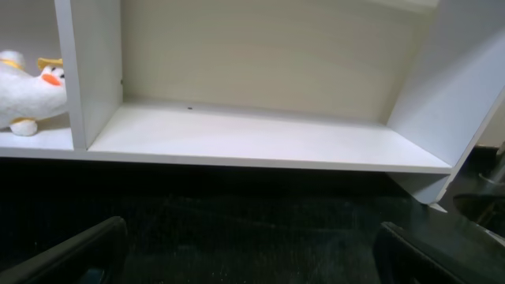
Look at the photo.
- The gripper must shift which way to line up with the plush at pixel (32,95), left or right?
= left
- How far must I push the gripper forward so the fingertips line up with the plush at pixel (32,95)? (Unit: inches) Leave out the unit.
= 8.0
